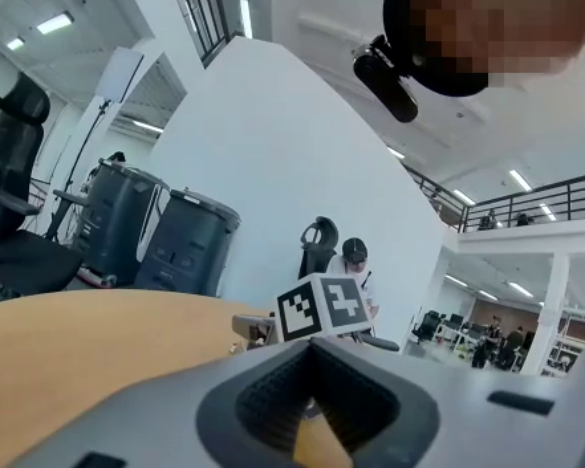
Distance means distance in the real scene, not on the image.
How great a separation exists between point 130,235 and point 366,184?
8.607 ft

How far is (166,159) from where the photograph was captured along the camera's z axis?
7.523 feet

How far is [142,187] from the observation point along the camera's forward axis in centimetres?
156.2

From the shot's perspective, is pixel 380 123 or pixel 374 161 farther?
pixel 380 123

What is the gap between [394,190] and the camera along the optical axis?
7.956ft

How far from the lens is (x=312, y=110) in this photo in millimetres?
2428

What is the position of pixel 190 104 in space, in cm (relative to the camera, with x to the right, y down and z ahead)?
(-142.3, -178.0, 236.7)

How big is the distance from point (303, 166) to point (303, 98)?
3.349 ft

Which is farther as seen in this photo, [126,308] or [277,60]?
[277,60]

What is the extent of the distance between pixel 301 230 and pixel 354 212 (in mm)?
687

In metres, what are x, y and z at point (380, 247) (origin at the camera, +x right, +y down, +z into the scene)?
(1.088, 0.164, 2.357)

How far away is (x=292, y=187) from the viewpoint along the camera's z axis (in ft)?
7.638

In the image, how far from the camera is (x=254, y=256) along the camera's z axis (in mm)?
2236

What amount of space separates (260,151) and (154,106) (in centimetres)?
337.7

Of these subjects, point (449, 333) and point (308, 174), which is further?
point (449, 333)

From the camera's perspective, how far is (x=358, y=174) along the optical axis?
240.0 centimetres

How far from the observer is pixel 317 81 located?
2.478 meters
